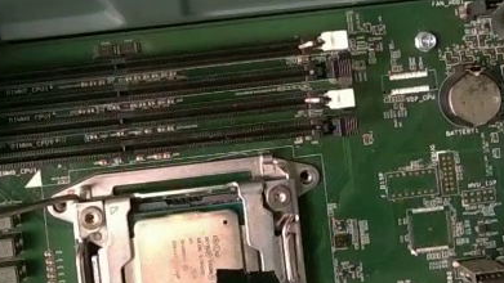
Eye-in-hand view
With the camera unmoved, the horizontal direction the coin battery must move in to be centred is left.
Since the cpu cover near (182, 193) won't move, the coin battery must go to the left in the image to meet it.
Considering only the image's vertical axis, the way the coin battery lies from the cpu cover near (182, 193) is up.
